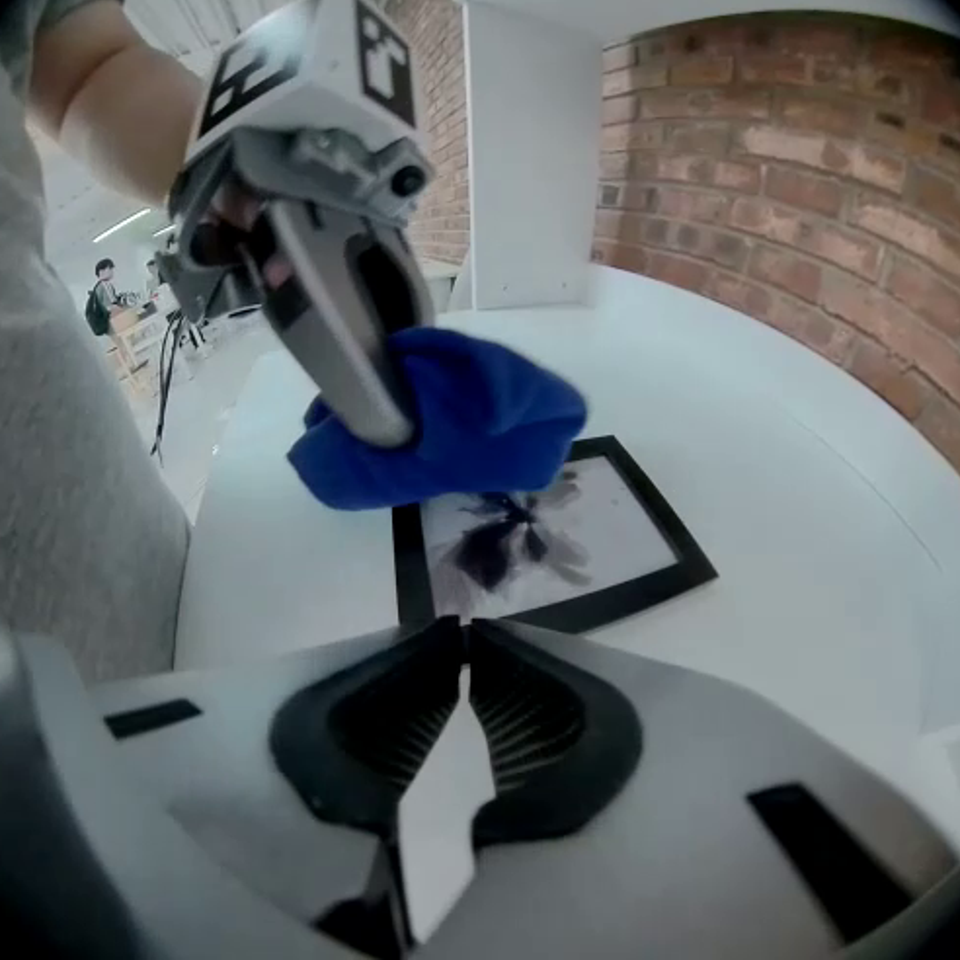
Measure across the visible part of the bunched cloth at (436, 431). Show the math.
True size: about 6.7 cm
Opposite edges: (427, 328), (442, 495)
Apparent size = sqrt((442 - 427)^2 + (495 - 328)^2) = 168 px
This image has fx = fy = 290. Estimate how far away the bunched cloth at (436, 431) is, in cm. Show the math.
Depth = focal length * true size / apparent size = 290 * 6.7 / 168 = 11.6 cm
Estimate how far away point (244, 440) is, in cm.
22.9
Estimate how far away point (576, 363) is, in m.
0.317
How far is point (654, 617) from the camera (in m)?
0.128
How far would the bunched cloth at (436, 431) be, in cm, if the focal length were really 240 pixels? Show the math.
Depth = focal length * true size / apparent size = 240 * 6.7 / 168 = 9.6 cm
